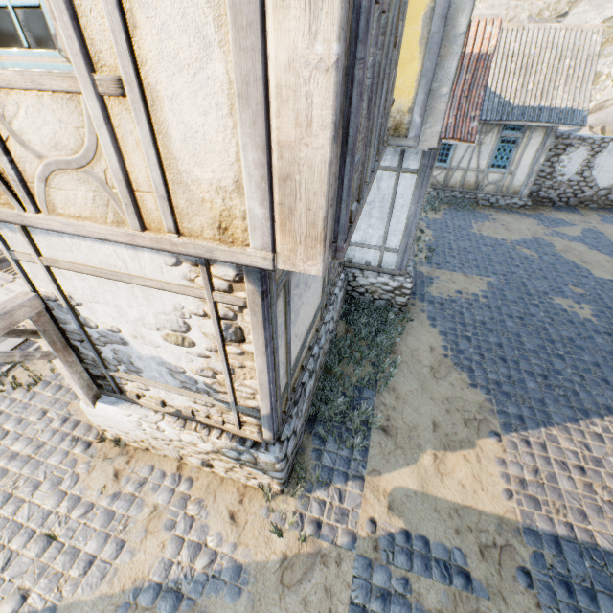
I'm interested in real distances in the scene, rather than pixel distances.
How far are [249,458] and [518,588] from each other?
3.81 m

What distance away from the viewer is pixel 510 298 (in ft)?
28.7

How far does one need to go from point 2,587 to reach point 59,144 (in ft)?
17.4

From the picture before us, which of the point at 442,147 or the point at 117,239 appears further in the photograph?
the point at 442,147

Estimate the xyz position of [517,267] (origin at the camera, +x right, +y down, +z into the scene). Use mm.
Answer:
(6955, -1277, 10094)

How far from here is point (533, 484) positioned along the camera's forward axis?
4887 millimetres

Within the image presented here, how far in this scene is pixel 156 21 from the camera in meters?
1.50

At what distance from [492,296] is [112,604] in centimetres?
1003

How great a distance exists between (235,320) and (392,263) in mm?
5533

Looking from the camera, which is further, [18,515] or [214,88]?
[18,515]

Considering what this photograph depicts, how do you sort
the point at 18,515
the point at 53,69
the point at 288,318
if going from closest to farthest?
the point at 53,69, the point at 288,318, the point at 18,515

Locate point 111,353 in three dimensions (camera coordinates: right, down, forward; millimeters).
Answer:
(-2579, 627, 4055)

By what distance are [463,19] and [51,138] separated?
5.50 metres

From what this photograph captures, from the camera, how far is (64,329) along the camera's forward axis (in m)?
4.02

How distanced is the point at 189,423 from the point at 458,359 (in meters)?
5.70

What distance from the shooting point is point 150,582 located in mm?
3859

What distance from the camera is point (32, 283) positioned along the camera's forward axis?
3.55 m

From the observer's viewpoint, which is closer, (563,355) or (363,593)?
(363,593)

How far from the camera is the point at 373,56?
6.40ft

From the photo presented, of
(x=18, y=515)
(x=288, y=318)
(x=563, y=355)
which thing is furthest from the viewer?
(x=563, y=355)

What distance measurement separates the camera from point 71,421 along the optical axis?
5.50m

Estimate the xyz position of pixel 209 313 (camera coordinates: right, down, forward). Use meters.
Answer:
(-0.96, 0.07, 3.01)

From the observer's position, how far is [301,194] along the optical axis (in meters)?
1.83
